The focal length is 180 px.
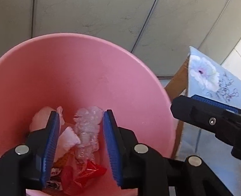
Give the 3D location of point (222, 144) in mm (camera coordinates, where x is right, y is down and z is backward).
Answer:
(162, 77, -244)

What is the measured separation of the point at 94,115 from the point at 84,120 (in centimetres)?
2.1

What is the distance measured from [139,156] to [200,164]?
30 mm

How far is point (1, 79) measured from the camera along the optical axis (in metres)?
0.170

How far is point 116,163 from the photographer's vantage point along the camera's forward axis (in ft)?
0.273

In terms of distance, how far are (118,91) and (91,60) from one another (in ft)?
0.216

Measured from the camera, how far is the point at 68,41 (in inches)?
9.50

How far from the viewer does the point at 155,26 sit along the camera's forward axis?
65.0cm

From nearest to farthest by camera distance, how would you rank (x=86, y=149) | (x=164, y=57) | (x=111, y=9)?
(x=86, y=149), (x=111, y=9), (x=164, y=57)

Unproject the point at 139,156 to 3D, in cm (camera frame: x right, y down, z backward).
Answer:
(0.9, 2.7, -8.1)

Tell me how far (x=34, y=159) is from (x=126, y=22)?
1.963ft

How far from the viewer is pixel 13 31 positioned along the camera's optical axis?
46.9 cm

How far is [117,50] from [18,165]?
0.223 meters

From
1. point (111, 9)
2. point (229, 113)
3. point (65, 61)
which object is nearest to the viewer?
point (229, 113)

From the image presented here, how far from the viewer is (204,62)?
34.0cm

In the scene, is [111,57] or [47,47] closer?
[47,47]

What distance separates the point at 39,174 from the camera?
0.225 ft

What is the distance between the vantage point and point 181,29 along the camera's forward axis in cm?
70.7

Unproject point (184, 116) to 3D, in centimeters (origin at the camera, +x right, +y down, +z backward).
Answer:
(5.0, 1.6, -13.4)

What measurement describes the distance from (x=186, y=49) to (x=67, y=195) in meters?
0.805

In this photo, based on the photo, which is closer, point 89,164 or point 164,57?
point 89,164

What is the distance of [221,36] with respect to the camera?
0.841 m

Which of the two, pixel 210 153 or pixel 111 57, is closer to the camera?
pixel 210 153
